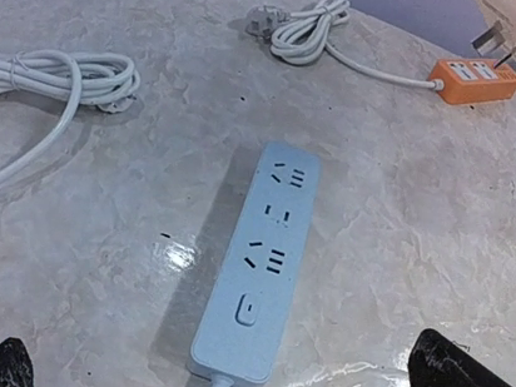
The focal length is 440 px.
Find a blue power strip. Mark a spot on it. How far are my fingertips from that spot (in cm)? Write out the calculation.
Where the fingertips would meet: at (219, 363), depth ≈ 9.4 cm
Blue power strip: at (239, 335), depth ≈ 21.5 cm
Ahead = object depth - fingertip depth = 21.5 - 9.4 = 12.1 cm
Right of the fingertips ≈ 1.2 cm
Down from the fingertips ≈ 4.8 cm
Straight-line distance = √(ahead² + right² + down²) = √(12.1² + 1.2² + 4.8²) = 13.1 cm
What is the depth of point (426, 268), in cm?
29.8
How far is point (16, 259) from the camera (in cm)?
24.6
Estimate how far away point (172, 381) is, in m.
0.216
